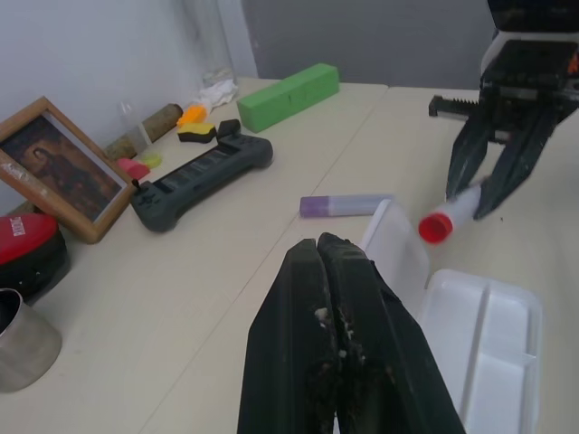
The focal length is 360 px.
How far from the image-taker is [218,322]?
34.7 centimetres

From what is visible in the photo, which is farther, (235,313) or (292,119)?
(292,119)

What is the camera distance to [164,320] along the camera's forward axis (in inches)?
14.24

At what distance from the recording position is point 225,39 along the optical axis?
732 millimetres

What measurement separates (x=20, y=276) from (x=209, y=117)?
44.5 cm

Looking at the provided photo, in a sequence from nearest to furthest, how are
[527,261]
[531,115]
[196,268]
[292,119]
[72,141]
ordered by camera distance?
[531,115] → [527,261] → [196,268] → [72,141] → [292,119]

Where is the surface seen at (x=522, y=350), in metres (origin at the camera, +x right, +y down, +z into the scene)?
(0.179, 0.101, 0.271)

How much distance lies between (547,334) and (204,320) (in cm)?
29.6

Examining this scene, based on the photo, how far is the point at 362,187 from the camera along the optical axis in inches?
18.10

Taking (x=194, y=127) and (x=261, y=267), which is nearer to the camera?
(x=261, y=267)

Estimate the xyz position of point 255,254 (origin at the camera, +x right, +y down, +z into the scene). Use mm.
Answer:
(-38, 41, 406)

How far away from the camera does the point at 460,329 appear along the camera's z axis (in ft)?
0.96

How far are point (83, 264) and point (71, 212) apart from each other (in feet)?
0.23

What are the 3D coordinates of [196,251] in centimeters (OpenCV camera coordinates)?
(-11.0, 4.0, 42.9)

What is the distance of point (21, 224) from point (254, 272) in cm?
28.5

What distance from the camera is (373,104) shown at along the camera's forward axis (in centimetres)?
62.4

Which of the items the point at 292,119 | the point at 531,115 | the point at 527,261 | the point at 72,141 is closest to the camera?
the point at 531,115

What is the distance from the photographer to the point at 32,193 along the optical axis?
42.7 cm

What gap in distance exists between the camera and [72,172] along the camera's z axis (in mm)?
483

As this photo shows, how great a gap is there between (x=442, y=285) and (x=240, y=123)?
48.0 cm

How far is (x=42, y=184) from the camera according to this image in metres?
0.44

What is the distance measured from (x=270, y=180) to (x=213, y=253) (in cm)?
14.4

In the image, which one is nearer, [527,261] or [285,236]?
[527,261]
